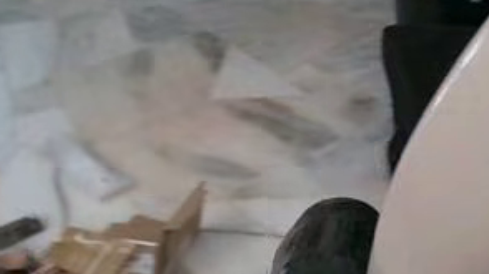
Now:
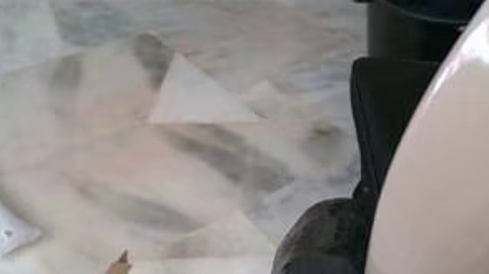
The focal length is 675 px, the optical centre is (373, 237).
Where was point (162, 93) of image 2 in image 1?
[220, 76]
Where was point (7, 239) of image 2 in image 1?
[103, 186]
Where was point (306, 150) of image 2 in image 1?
[347, 116]
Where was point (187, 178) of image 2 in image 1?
[245, 140]
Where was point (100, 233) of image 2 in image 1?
[176, 182]
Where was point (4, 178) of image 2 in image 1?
[95, 144]
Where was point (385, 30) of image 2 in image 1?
[411, 4]
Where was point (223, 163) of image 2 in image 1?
[275, 127]
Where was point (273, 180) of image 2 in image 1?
[319, 139]
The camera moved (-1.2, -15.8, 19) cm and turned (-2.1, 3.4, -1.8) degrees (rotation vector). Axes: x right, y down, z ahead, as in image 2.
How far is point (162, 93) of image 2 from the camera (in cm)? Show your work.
Same point in image 1: (220, 76)
Lens distortion: small
With the camera's turn undone = (220, 76) rotated by (2.1, -3.4, 1.8) degrees = (181, 41)
Shift in y = 41 - 93 = -52 px
Pixels from centre = 41 - 237 = -196 px
Depth = (focal length × move down - pixels from centre × move ahead) / shift = (675 × (-15.8) - (-196) × 19) / (-52) = (-10665 - (-3724)) / (-52) = -6941 / (-52) = 133.5 cm
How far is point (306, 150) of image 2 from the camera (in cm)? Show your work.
Same point in image 1: (347, 116)
Lens distortion: small
With the camera's turn undone = (347, 116) rotated by (2.1, -3.4, 1.8) degrees = (311, 88)
Shift in y = 88 - 150 = -62 px
Pixels from centre = 88 - 237 = -149 px
Depth = (focal length × move down - pixels from centre × move ahead) / shift = (675 × (-15.8) - (-149) × 19) / (-62) = (-10665 - (-2831)) / (-62) = -7834 / (-62) = 126.4 cm
